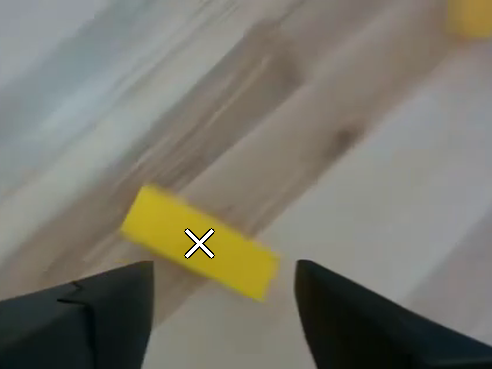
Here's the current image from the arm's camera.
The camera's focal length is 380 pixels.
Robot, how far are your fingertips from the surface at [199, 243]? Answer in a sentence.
The surface at [199, 243] is 6.4 cm away.
